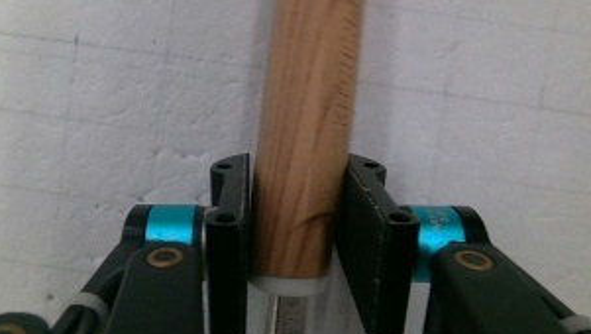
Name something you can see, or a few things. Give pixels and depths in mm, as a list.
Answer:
- wooden handle (309, 103): 80 mm

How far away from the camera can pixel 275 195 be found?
0.079 m

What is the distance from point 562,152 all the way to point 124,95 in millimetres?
112

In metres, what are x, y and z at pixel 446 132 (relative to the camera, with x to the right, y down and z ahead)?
(0.038, -0.009, 0.112)

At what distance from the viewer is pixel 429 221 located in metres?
0.075

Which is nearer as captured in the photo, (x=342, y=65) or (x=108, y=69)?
(x=342, y=65)

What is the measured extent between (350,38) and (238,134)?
0.127 feet

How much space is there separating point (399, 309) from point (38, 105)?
0.318 ft

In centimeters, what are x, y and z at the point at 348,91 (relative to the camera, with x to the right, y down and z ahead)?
(1.0, -1.5, 8.4)

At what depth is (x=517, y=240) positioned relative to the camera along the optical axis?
11.5 centimetres

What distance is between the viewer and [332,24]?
0.265 feet

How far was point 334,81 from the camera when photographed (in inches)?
3.20

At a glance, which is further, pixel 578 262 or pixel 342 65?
pixel 578 262

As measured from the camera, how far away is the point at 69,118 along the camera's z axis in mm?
104

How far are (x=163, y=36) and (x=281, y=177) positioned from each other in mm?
53

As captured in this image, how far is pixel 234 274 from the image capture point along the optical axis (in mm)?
69

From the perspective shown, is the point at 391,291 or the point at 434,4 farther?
the point at 434,4

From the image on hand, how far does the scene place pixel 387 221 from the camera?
6.8 cm
